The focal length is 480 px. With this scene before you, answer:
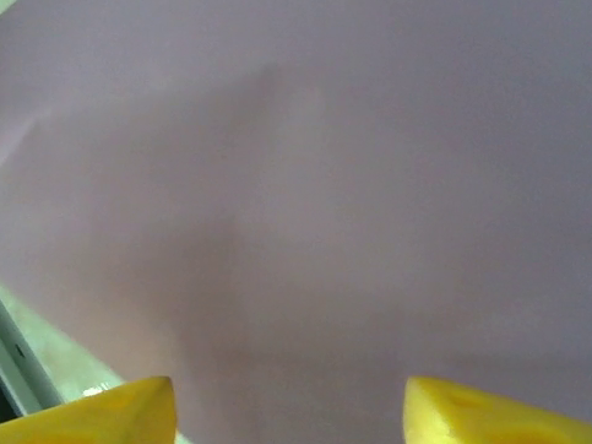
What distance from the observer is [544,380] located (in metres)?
0.13

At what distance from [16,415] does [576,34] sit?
35.1 cm

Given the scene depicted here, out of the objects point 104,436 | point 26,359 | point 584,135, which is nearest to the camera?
point 104,436

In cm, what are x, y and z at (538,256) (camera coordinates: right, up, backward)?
(6.5, -0.9, -13.0)

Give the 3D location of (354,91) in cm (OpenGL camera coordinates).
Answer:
(1.9, 4.1, -15.2)

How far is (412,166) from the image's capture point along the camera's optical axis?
0.14 metres

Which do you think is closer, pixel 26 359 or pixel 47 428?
pixel 47 428

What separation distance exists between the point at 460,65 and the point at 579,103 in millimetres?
32

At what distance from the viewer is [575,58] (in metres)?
0.12

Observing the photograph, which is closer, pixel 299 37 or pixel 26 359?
pixel 299 37

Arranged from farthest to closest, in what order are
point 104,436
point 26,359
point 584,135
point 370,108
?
point 26,359
point 370,108
point 584,135
point 104,436

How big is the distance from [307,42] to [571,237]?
0.323 ft

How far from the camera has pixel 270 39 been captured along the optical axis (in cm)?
16.4

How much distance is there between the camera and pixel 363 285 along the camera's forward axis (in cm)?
15.5

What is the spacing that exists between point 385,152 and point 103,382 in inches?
7.32

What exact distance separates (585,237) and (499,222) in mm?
21

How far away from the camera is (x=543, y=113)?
12.6 cm

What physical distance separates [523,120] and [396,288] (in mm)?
60

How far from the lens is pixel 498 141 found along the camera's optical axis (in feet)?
0.43

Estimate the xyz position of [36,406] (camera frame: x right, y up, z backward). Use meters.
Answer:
(-0.164, -0.117, -0.300)

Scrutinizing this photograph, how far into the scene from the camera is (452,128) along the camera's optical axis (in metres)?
0.14

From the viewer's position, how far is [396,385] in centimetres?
15.4

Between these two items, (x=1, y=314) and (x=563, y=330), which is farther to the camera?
(x=1, y=314)
